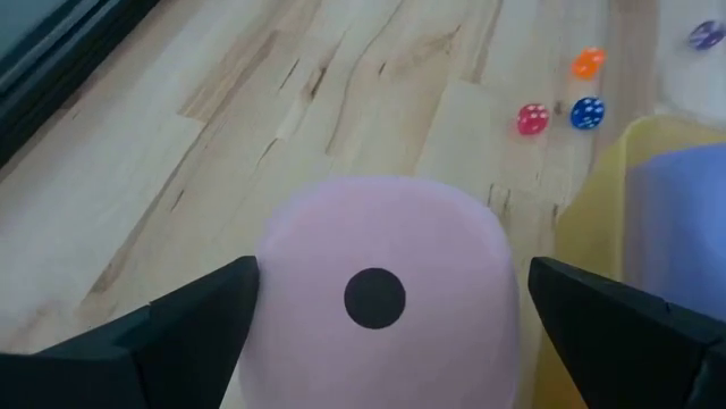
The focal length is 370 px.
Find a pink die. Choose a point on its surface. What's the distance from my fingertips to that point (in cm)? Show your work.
Where the fingertips would meet: at (399, 272), depth ≈ 11.0 cm
Pink die: at (380, 297), depth ≈ 9.5 cm
Ahead = object depth − fingertip depth = 9.5 − 11.0 = -1.5 cm
Right of the fingertips ≈ -0.6 cm
Down from the fingertips ≈ 0.4 cm
Distance = √(ahead² + right² + down²) = √((-1.5)² + (-0.6)² + 0.4²) = 1.7 cm
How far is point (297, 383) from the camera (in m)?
0.092
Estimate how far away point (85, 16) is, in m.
0.233
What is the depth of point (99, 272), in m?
0.172
